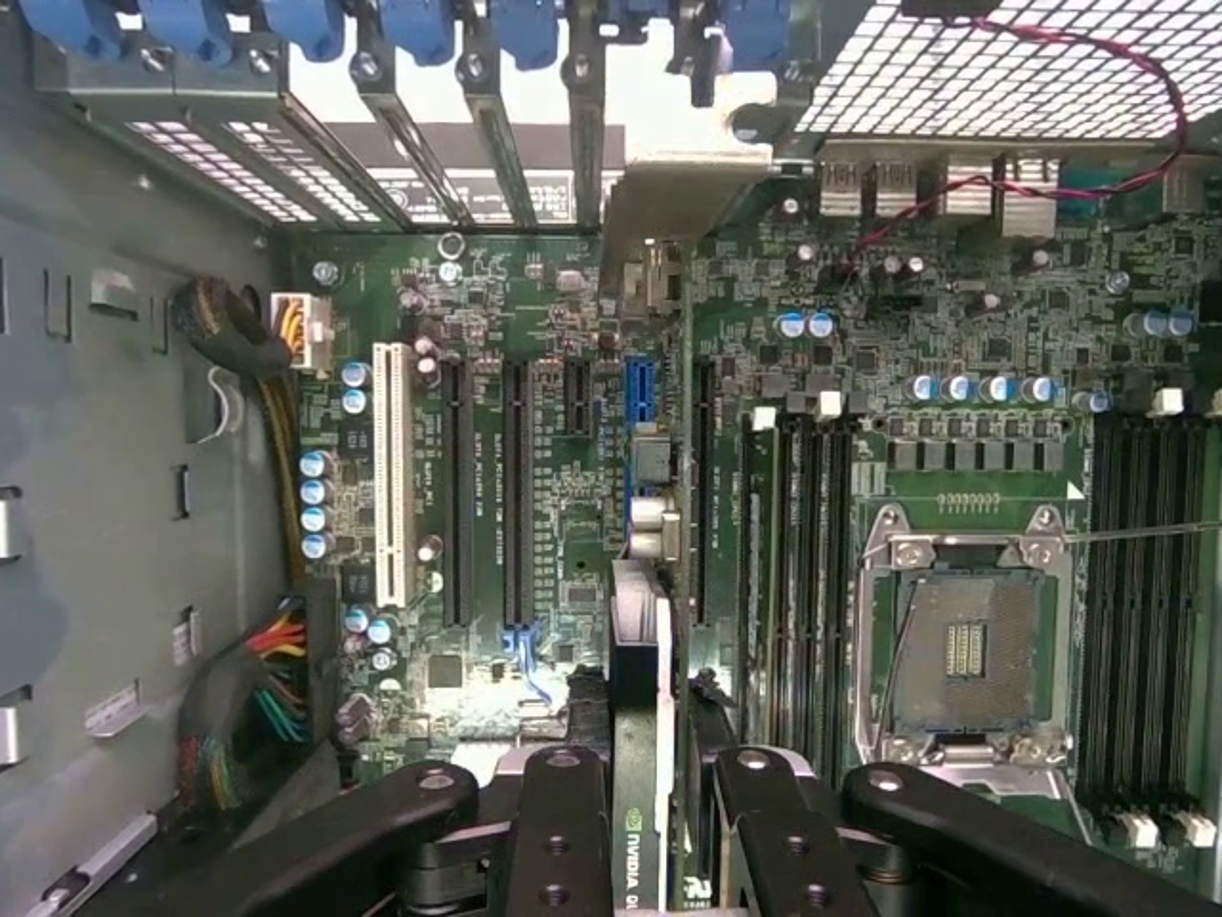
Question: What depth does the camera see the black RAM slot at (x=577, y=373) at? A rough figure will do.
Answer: 0.25m

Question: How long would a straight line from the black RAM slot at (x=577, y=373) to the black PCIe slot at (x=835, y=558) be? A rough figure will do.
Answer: 0.11m

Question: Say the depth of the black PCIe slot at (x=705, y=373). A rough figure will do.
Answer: 0.25m

